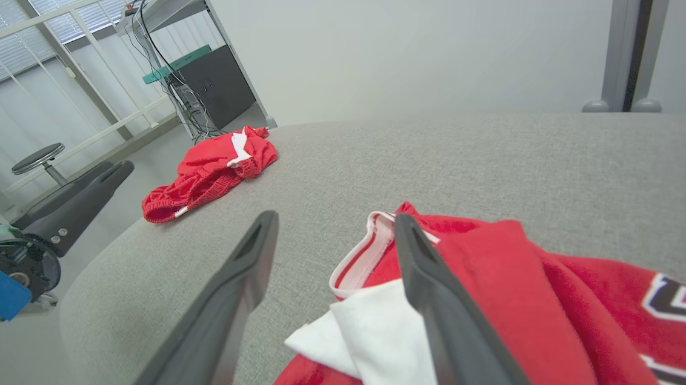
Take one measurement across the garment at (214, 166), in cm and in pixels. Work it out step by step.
True size ≈ 21.7 cm
Edge pixels: (142, 208), (267, 136)
Apparent size = √((267 - 142)² + (208 - 136)²) = 144 px
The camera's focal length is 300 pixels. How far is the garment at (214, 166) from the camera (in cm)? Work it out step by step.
Depth = focal length × true size / apparent size = 300 × 21.7 / 144 = 45.2 cm
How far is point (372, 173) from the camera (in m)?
0.322
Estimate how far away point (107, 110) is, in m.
2.599
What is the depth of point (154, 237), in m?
0.405
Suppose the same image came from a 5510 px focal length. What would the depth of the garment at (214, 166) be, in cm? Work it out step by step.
Depth = focal length × true size / apparent size = 5510 × 21.7 / 144 = 830.3 cm
